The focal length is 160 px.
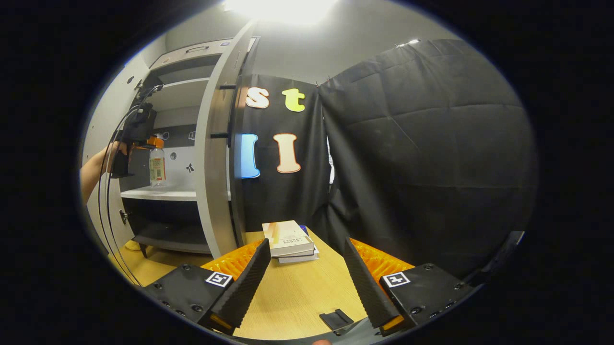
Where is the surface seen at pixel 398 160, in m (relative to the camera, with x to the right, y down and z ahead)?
(0.435, -0.087, 0.631)

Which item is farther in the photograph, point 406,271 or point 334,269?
point 334,269

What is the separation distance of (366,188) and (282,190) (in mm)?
505

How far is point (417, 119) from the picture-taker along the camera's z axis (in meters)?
0.515

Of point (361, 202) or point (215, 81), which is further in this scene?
point (361, 202)

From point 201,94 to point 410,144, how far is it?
3.067 ft

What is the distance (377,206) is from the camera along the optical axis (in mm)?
763

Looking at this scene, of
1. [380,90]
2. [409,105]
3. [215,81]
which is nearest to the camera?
[215,81]

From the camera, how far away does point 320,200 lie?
104.1 centimetres

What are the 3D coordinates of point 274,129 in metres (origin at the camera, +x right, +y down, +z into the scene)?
(-0.215, -0.347, 0.935)

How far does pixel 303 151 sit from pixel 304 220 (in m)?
0.537

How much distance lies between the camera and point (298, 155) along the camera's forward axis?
39.59 inches

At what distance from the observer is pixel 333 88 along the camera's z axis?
0.998 metres

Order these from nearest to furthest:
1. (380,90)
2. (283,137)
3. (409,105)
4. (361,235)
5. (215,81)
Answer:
(215,81) → (409,105) → (380,90) → (361,235) → (283,137)

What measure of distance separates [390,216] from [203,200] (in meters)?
0.811

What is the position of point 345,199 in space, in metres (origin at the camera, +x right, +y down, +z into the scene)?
(0.245, 0.170, 0.951)

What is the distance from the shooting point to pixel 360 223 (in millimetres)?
828

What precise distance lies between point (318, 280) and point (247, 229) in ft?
1.856

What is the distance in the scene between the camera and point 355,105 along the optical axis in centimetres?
82.5

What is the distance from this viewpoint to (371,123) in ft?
2.428

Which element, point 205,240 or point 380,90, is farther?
point 380,90

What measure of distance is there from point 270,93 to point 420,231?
1359 mm

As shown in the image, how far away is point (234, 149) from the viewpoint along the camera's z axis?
1.335 ft
